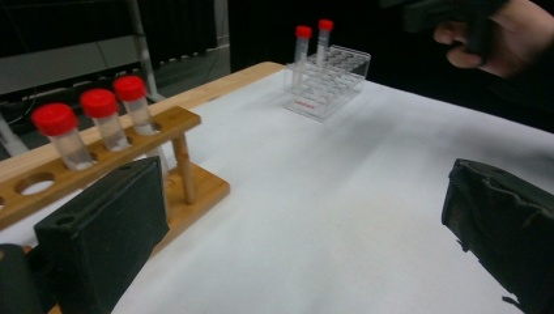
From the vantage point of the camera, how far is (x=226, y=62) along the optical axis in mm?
2427

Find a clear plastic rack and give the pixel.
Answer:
[327,81]

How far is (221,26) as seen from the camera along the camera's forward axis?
2680 millimetres

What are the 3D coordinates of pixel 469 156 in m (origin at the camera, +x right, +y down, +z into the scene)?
(0.269, -0.002, 0.393)

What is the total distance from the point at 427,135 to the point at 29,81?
170.1 cm

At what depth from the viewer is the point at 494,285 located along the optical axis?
0.239 meters

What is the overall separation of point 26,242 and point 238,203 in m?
0.191

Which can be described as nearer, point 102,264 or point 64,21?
point 102,264

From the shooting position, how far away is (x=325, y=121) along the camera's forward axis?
0.454 metres

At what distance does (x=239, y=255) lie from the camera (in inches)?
9.94

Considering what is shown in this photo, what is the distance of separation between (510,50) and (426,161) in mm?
152

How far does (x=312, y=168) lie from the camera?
35.7cm

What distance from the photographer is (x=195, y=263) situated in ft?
0.800

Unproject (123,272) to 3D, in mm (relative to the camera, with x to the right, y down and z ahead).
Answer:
(-37, 28, 68)

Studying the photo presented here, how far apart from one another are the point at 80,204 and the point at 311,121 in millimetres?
409

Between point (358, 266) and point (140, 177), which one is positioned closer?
point (140, 177)

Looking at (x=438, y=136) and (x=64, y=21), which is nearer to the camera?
(x=438, y=136)

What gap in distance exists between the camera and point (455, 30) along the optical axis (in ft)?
1.029
